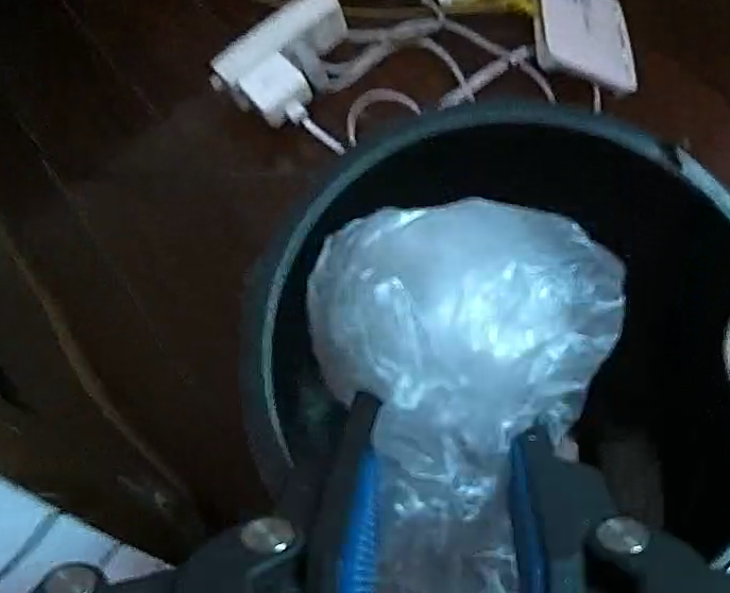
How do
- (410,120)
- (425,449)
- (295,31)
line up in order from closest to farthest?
1. (425,449)
2. (410,120)
3. (295,31)

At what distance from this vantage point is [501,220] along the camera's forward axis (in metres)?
0.137

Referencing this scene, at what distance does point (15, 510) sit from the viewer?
4.38 inches

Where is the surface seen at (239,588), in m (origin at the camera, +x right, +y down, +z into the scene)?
(-0.016, 0.035, 0.071)

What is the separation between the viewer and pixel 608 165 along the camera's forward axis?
11.80 inches

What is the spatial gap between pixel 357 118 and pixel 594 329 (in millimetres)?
490

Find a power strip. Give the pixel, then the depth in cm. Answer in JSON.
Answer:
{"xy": [278, 49], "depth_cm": 55.5}

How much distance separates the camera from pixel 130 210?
546 millimetres

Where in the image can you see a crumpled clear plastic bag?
(460, 310)

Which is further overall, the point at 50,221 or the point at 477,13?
the point at 477,13

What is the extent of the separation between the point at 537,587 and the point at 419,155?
24.2 centimetres

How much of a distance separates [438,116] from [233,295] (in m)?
0.279

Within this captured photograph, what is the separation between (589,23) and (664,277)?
40.6 cm

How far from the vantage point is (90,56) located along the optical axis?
62.2cm

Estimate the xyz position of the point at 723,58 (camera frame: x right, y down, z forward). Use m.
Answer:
(0.412, -0.274, 0.635)

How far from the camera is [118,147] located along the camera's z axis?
573 millimetres

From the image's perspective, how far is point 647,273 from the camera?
1.088 feet

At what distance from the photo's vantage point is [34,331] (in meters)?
0.398

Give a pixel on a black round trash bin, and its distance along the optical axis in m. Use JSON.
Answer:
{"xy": [290, 290], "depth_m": 0.259}

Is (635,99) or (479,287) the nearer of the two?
(479,287)
